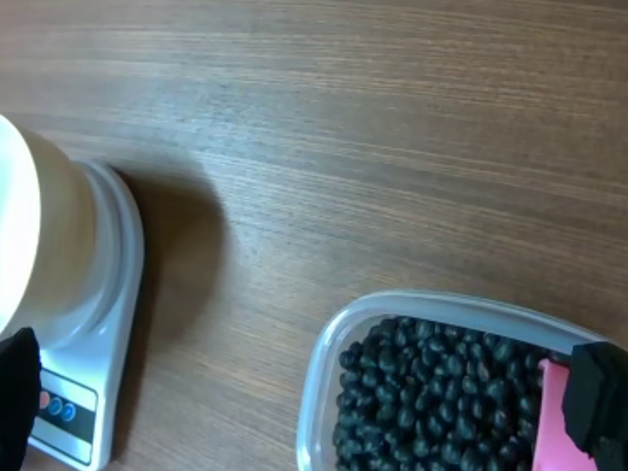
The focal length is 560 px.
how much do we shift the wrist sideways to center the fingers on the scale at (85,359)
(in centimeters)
16.4 cm to the left.
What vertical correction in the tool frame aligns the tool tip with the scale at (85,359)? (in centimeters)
22.3 cm down.
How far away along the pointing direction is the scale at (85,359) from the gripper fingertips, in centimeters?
Around 23.2 cm.
